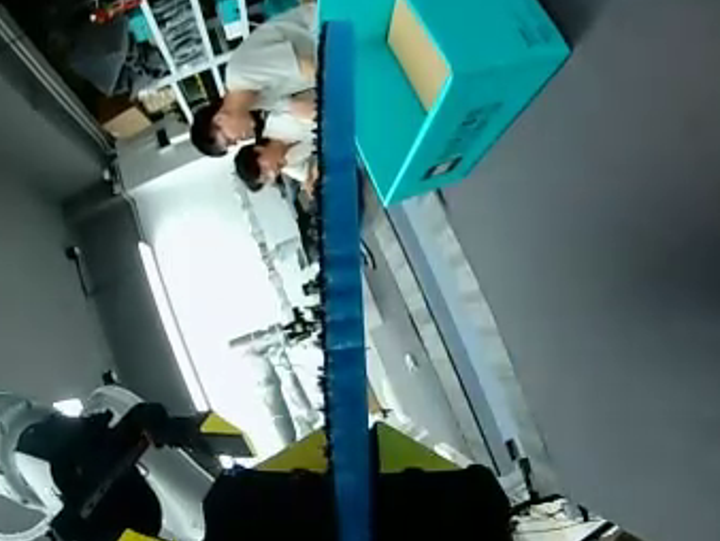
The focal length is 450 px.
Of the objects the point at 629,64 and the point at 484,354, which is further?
the point at 484,354

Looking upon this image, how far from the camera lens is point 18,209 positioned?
3.391m

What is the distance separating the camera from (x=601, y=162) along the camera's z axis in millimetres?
390

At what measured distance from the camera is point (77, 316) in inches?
160.22

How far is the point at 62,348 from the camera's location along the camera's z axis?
354.9cm

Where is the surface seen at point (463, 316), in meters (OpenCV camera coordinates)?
(0.236, 0.105, 1.001)

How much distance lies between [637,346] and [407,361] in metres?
1.419

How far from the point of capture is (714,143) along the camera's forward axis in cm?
25.1

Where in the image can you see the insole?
(341, 250)

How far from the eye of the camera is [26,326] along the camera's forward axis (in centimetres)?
303.5

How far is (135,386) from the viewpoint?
14.490 ft

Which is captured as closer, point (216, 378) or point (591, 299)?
point (591, 299)

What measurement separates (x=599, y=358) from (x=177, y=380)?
4705 millimetres

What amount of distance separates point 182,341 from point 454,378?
13.067 feet

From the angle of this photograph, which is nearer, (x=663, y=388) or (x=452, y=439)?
(x=663, y=388)

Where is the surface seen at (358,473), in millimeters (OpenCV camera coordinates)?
(0, 36, 74)

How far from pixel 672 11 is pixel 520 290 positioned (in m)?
0.492

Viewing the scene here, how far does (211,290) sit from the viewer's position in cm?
464.8
